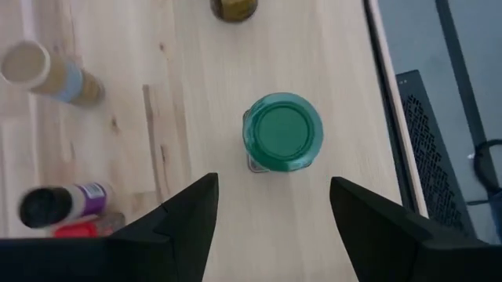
How far does the green-lidded jar sit from the gripper fingertips? Round it. Spell it out.
Answer:
four centimetres
